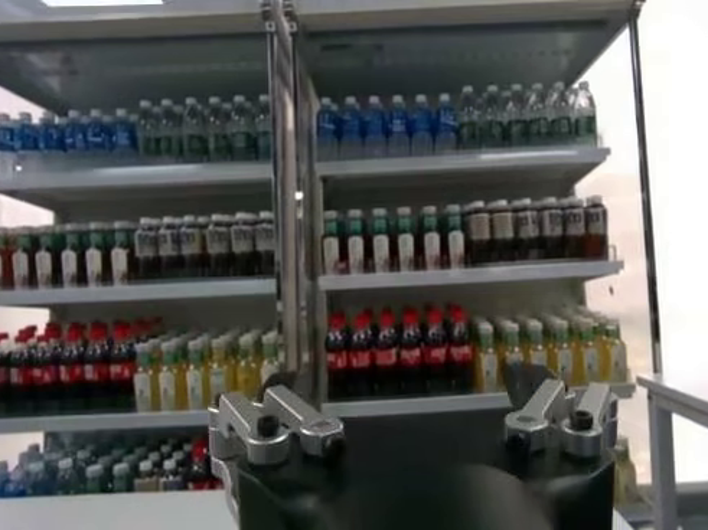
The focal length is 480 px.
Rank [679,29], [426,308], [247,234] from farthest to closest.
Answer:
[679,29] → [426,308] → [247,234]

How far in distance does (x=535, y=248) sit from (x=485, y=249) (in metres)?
0.149

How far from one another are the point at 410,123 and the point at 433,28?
0.279 meters

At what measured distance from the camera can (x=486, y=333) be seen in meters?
1.333

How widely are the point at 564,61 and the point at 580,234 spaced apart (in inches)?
23.69

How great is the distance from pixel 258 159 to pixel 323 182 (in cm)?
20.5

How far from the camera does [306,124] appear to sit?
4.521 feet

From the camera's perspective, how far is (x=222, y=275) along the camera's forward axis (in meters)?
1.446

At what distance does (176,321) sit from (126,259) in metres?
0.351

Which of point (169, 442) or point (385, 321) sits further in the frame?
point (169, 442)

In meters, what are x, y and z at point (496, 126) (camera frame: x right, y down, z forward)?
(0.428, -0.416, 1.400)

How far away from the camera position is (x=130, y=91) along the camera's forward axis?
5.648 feet

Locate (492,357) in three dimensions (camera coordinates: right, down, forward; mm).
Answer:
(393, 264, 1322)

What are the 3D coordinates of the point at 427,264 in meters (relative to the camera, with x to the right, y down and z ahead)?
(0.215, -0.002, 1.379)

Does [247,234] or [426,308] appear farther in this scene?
[426,308]

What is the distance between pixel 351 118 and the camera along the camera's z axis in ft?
4.743

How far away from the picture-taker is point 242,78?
5.290 feet

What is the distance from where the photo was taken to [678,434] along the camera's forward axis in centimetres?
178.8

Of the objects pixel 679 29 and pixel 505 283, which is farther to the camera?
pixel 679 29

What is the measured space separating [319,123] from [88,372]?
38.01 inches

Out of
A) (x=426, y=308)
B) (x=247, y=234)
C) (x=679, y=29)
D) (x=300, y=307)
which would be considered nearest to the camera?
(x=300, y=307)

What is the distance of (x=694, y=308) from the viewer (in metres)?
1.797

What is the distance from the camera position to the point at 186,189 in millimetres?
1569
